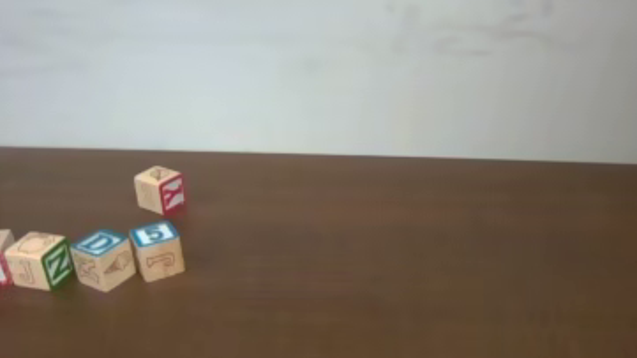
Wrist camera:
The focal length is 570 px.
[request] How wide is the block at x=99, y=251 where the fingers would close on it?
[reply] 1.7 inches.
